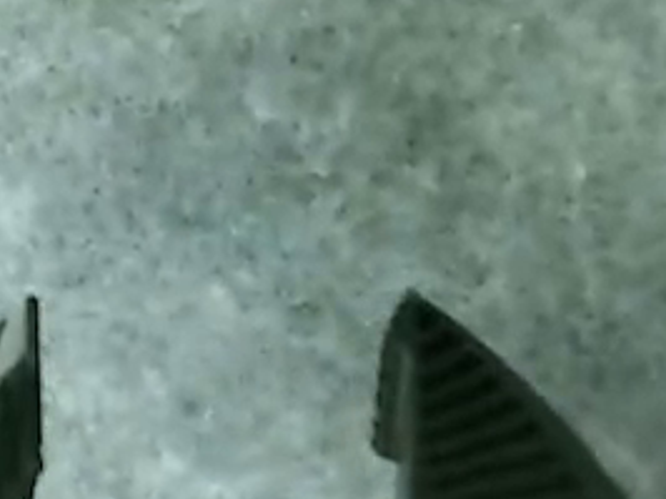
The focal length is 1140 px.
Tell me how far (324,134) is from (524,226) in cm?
2.3

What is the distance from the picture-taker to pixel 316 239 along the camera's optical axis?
0.122m

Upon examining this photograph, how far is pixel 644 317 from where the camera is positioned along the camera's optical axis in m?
0.125

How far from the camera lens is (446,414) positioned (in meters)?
0.100

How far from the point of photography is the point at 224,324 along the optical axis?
0.405ft

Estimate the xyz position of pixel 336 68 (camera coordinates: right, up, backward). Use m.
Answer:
(0.001, 0.019, -0.118)

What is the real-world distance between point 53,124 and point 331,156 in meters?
0.030

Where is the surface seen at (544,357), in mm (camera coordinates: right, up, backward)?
(22, -11, -126)

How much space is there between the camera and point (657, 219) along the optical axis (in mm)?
123

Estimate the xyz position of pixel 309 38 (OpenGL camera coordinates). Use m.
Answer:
(-0.002, 0.022, -0.117)

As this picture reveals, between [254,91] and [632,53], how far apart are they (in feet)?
0.124

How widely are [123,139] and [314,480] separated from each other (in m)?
0.042

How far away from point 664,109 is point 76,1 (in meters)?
0.061

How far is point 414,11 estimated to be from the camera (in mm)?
117

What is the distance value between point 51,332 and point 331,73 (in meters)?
0.041

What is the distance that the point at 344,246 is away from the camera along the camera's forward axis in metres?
0.122

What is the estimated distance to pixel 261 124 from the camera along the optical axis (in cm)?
11.9

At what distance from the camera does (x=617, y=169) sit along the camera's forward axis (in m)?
0.122
